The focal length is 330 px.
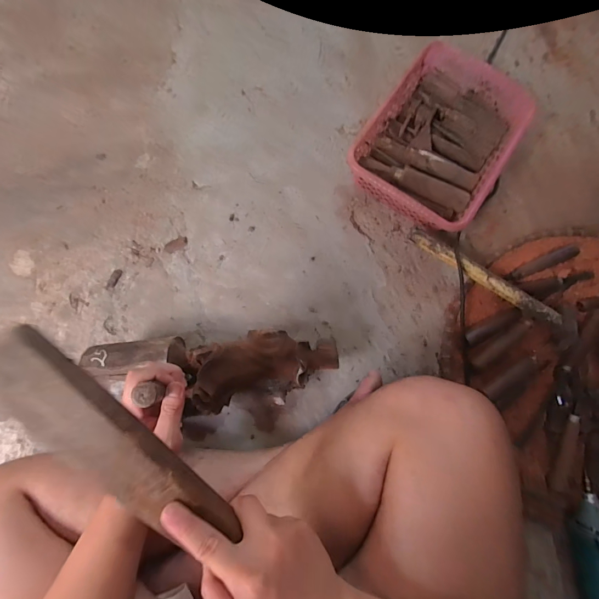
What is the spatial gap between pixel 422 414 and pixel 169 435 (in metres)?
0.26

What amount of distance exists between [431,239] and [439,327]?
0.15 m

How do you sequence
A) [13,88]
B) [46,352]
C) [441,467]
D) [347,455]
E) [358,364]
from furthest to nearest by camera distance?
[13,88], [358,364], [347,455], [441,467], [46,352]

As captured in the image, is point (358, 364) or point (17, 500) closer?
point (17, 500)

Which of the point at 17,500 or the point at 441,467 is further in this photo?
the point at 17,500

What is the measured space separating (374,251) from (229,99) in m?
0.40

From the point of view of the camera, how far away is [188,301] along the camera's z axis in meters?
0.57

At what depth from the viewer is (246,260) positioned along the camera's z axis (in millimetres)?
577

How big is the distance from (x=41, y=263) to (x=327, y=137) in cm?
56.1

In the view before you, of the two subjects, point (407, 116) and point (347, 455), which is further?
point (407, 116)

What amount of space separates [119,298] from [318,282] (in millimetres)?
344

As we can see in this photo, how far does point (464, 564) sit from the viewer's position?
28.7 cm

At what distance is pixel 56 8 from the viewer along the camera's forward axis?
0.66 metres

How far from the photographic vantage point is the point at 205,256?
0.58m

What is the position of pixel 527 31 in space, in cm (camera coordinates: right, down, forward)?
(44.5, -52.3, 64.4)

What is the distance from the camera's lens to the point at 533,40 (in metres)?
0.65

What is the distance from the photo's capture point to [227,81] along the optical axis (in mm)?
625

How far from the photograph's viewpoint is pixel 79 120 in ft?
2.01

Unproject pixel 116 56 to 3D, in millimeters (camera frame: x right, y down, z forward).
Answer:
(-353, -470, 637)

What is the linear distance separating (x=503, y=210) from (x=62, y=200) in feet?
2.62

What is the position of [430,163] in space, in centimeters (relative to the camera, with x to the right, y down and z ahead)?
(22.5, -23.4, 56.5)

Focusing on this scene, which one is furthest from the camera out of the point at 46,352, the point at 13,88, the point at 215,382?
the point at 13,88

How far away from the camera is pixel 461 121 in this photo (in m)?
0.59
